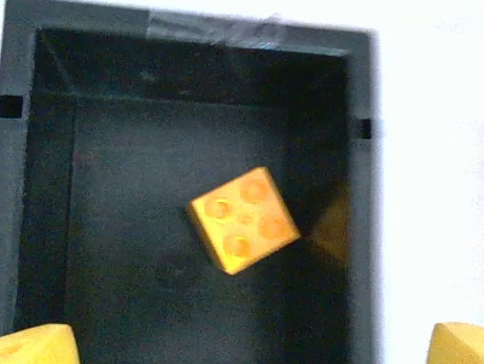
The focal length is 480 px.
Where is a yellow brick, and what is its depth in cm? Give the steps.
Pixel: (243, 220)
Endpoints: (224, 183), (262, 258)
Size in pixels = √((262 - 224)² + (258 - 183)²) = 84 px
Actual size ≈ 3.3 cm
Distance from the camera = focal length × actual size / size in pixels = 480 × 3.3 / 84 = 18.9 cm
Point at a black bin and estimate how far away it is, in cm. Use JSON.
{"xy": [25, 179], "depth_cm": 14.0}
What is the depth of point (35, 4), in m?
0.143
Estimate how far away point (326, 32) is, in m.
0.162
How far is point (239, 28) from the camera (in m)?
0.156
